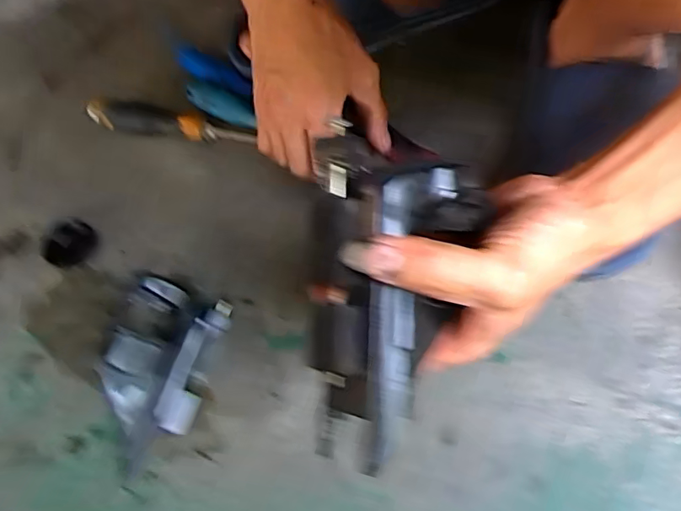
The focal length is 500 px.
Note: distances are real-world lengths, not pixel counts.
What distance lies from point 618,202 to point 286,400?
0.27 m

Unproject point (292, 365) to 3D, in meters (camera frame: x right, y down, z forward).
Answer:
(-0.037, 0.087, 0.401)

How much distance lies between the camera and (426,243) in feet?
0.70

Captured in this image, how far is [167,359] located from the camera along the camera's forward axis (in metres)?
0.36

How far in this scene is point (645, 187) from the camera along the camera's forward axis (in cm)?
23.7

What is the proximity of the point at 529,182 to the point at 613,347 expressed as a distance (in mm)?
184

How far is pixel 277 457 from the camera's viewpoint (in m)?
0.38

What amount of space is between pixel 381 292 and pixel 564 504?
237mm

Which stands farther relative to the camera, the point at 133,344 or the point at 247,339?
the point at 247,339

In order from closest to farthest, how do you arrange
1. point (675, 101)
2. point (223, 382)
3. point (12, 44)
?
point (675, 101) < point (223, 382) < point (12, 44)

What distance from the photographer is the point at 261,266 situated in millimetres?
444

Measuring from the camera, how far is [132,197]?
492 mm

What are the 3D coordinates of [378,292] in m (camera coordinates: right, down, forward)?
(0.018, 0.017, 0.229)

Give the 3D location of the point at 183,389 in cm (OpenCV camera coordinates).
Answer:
(-11.7, 10.0, 38.4)

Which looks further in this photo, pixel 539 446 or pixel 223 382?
pixel 223 382

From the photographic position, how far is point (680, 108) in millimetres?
246

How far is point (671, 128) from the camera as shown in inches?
9.60

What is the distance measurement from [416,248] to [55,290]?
395 mm

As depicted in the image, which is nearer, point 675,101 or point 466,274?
point 466,274

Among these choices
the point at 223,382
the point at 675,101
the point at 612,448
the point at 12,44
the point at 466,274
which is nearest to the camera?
the point at 466,274

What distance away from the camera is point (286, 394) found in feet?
1.30

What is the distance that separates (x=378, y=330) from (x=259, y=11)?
246 millimetres

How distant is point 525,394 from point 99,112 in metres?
0.46
